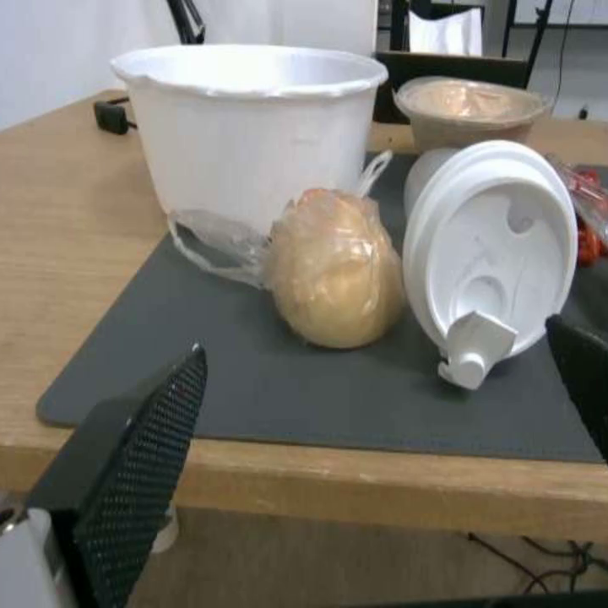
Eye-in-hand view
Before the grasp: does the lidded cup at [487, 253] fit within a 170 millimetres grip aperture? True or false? True
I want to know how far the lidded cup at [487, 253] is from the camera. Approximately 7.9 inches.
